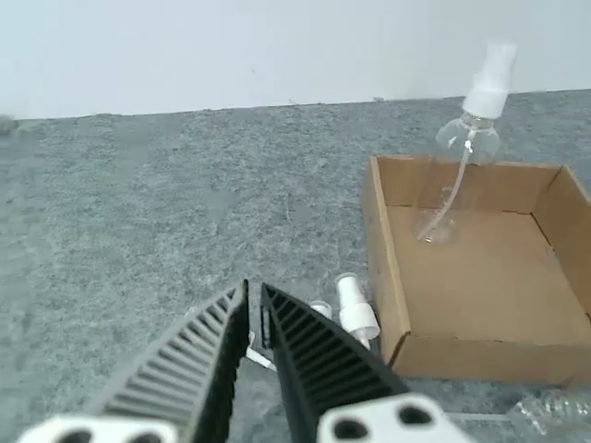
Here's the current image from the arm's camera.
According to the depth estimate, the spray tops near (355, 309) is 26 centimeters from the camera.
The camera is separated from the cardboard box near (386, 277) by 26 centimeters.
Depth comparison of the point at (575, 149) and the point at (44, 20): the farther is the point at (575, 149).
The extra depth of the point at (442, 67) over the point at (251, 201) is 13 centimeters.
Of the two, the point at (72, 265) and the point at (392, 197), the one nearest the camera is the point at (72, 265).
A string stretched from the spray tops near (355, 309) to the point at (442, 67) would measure 36 centimeters.
